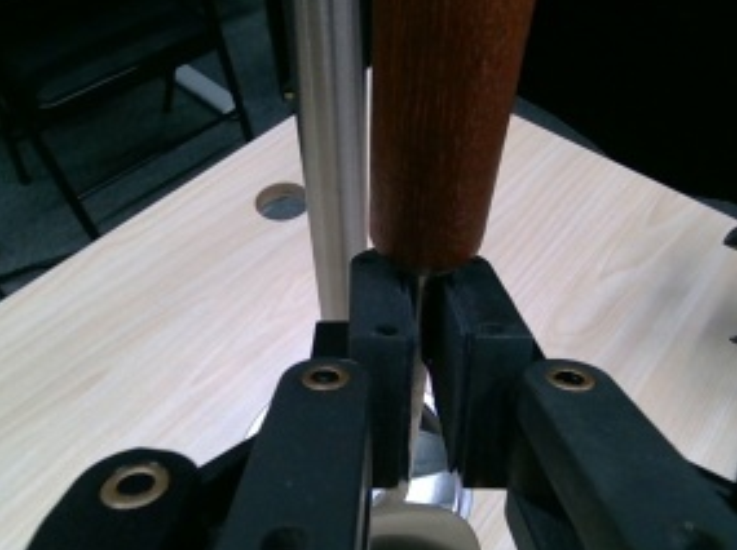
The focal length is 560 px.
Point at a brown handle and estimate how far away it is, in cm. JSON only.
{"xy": [451, 29], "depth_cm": 7.1}
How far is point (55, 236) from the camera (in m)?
1.36
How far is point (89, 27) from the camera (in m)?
1.08
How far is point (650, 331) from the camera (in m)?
0.42
